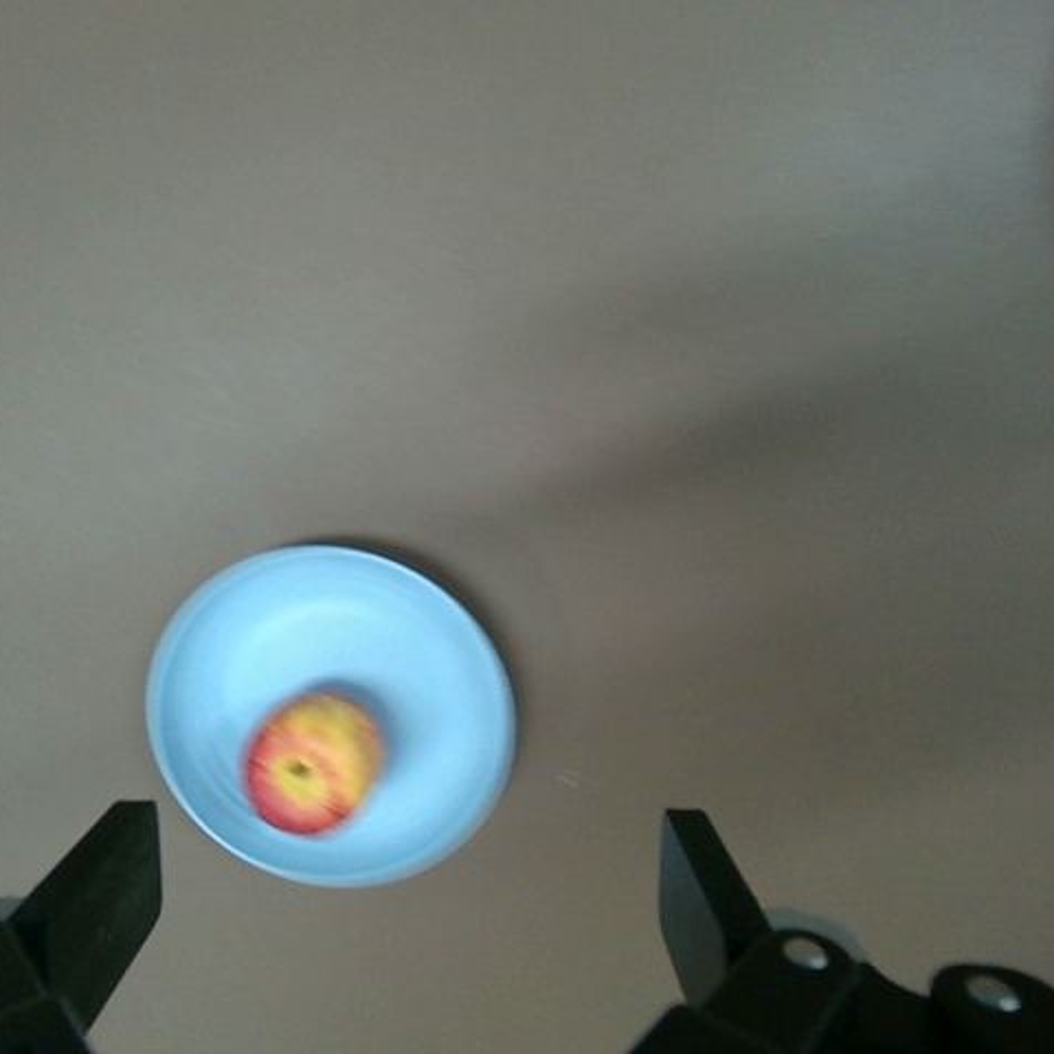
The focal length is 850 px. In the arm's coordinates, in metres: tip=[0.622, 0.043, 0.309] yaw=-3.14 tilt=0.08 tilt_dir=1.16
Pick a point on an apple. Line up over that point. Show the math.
Apple: at (310, 765)
Going straight down, the gripper lands at: (466, 555)
Gap right in the picture ≈ -0.080 m
Gap up in the picture ≈ -0.097 m
Picture right, in the arm's axes = (cos(yaw), sin(yaw)) = (cos(-3.14), sin(-3.14)) = (-1.000, -0.002)
Picture up, in the arm's axes = (-sin(yaw), cos(yaw)) = (0.002, -1.000)
Move = gap right × picture right + gap up × picture up = -0.080 × (-1.000, -0.002) + (-0.097) × (0.002, -1.000) = (0.080, 0.097) m
New position = tip + move = (0.622, 0.043) + (0.080, 0.097) = (0.702, 0.140) m
Distance to move = √(0.080² + 0.097²) = 0.126 m
Lined up before moving (within 0.02 m)? 0.126 ≥ 0.02, so no
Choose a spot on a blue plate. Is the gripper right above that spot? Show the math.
Blue plate: at (427, 648)
Going straight down, the gripper lands at: (466, 555)
Gap right in the picture ≈ -0.023 m
Gap up in the picture ≈ -0.052 m
Picture right, in the arm's axes = (cos(yaw), sin(yaw)) = (cos(-3.14), sin(-3.14)) = (-1.000, -0.002)
Picture up, in the arm's axes = (-sin(yaw), cos(yaw)) = (0.002, -1.000)
Move = gap right × picture right + gap up × picture up = -0.023 × (-1.000, -0.002) + (-0.052) × (0.002, -1.000) = (0.023, 0.052) m
New position = tip + move = (0.622, 0.043) + (0.023, 0.052) = (0.645, 0.095) m
Distance to move = √(0.023² + 0.052²) = 0.057 m
Lined up (within 0.02 m)? 0.057 ≥ 0.02, so no
